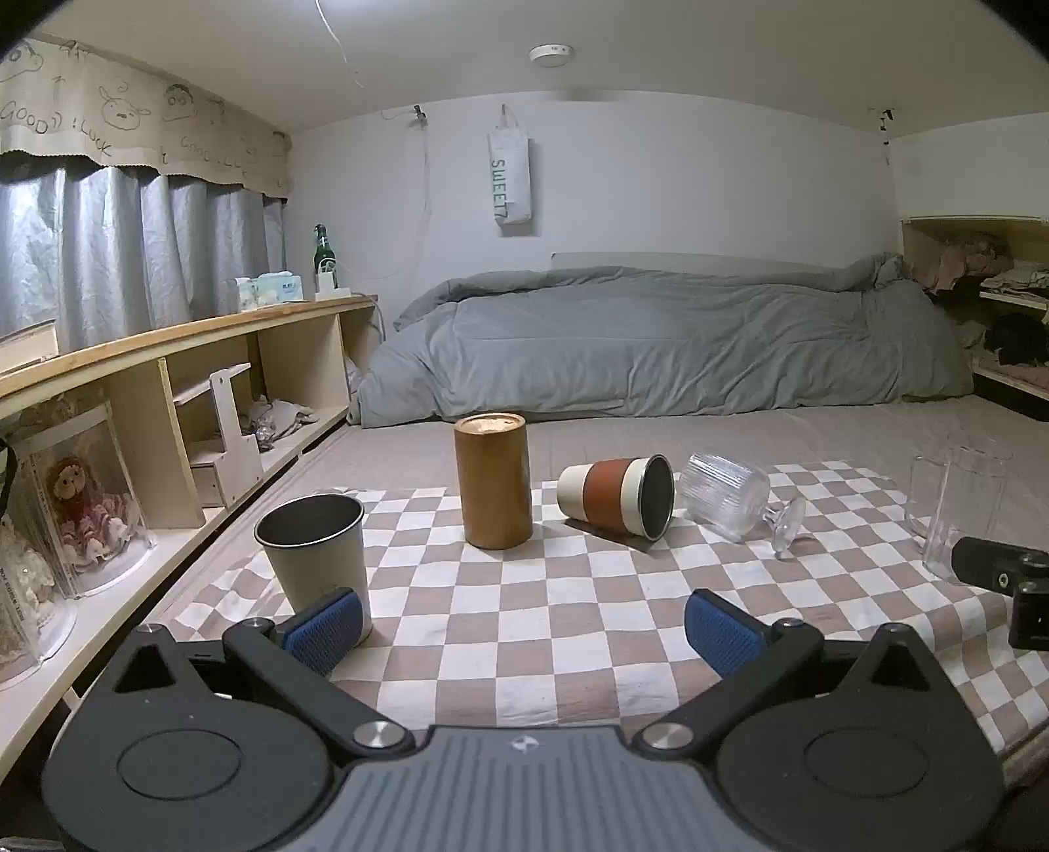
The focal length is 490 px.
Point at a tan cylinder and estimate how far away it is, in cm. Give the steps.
Position in the image: (490, 442)
Edge pixels: (459, 485), (529, 478)
Apparent size = √((529 - 459)² + (485 - 478)²) = 70 px
Real size ≈ 6.7 cm
Depth = focal length × real size / apparent size = 490 × 6.7 / 70 = 46.9 cm
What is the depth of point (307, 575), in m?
0.307
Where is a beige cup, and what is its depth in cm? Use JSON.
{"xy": [621, 495], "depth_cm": 44.8}
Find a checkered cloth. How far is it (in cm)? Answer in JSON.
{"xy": [562, 628], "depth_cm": 35.7}
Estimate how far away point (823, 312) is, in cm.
122.5
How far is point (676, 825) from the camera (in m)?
0.043
